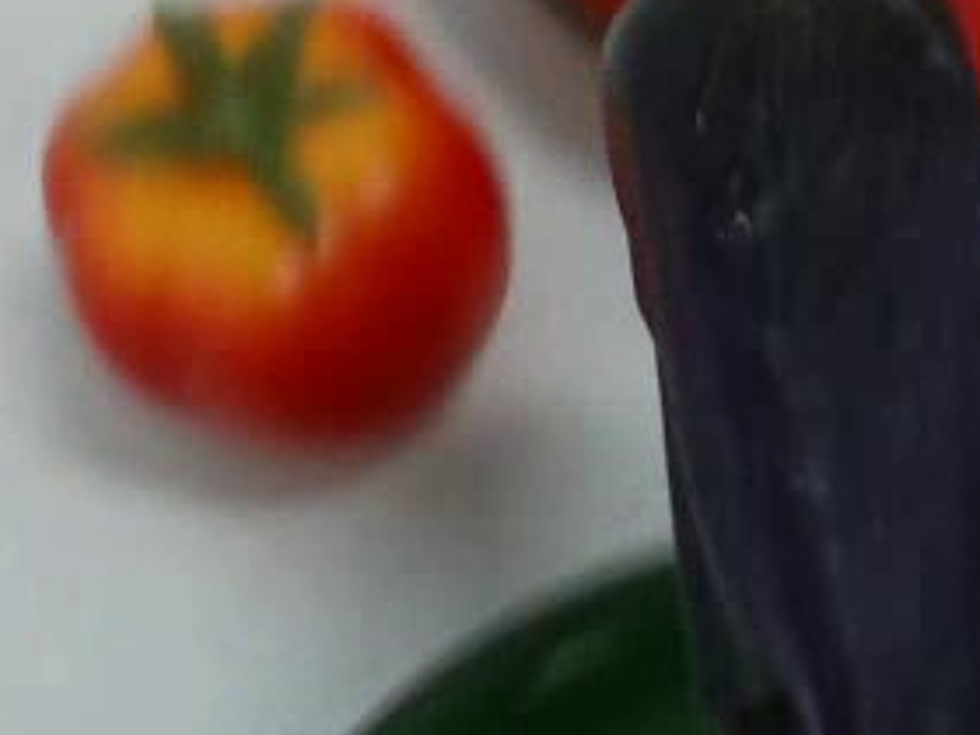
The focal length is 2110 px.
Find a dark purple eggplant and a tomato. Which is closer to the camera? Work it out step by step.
Dark purple eggplant: at (848, 432), depth ≈ 18.4 cm
Tomato: at (278, 204), depth ≈ 29.4 cm
Comparison: 18.4 < 29.4
Closer to the camera: dark purple eggplant
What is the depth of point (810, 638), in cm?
18.3
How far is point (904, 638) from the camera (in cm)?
18.3
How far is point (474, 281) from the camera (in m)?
0.313
